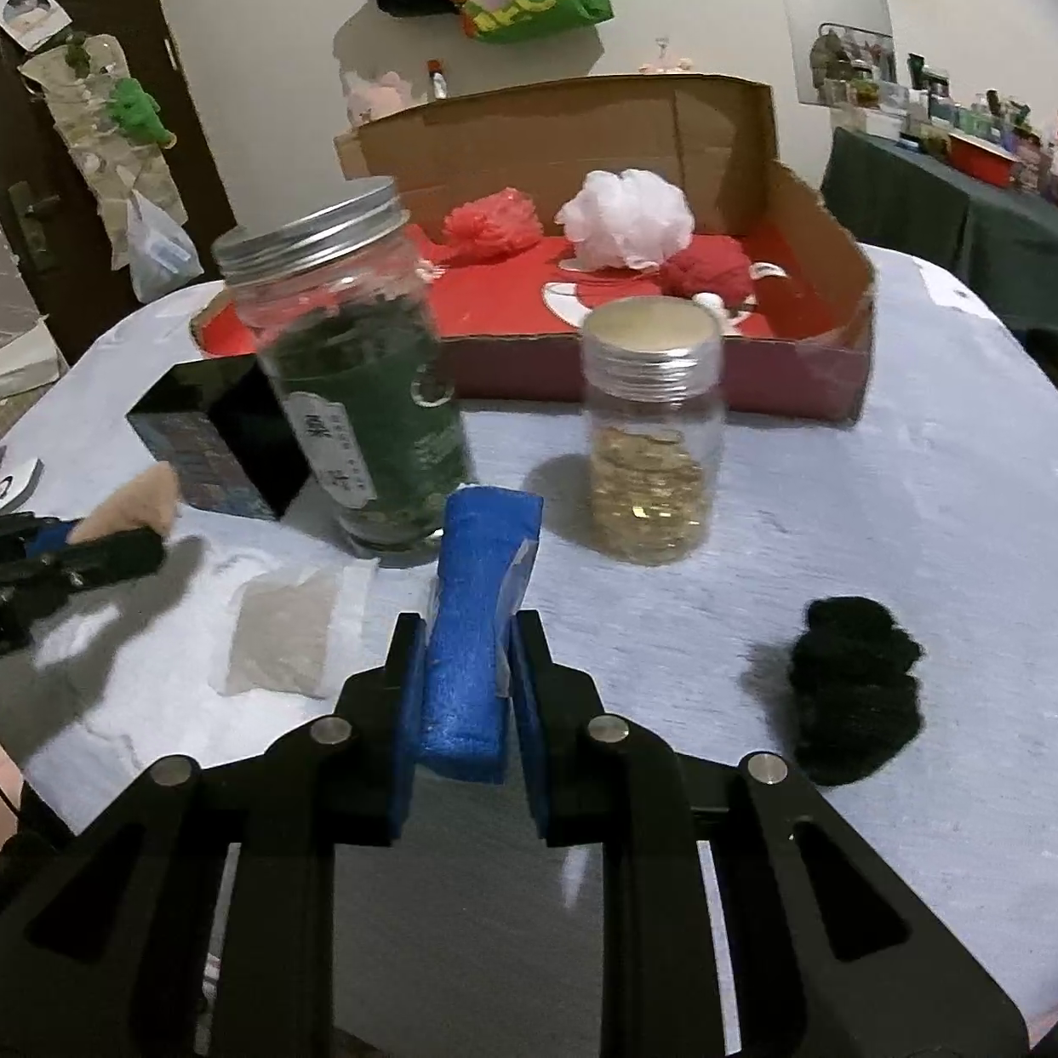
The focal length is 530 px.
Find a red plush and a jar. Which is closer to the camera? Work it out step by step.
Red plush: pixel (716, 264), depth ~ 25.3 cm
Jar: pixel (328, 291), depth ~ 12.5 cm
Comparison: 12.5 < 25.3
Closer: jar
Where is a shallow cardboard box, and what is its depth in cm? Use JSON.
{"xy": [702, 129], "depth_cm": 30.4}
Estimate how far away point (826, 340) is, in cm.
15.8
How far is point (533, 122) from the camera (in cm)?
34.9
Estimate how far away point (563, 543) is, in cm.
18.3
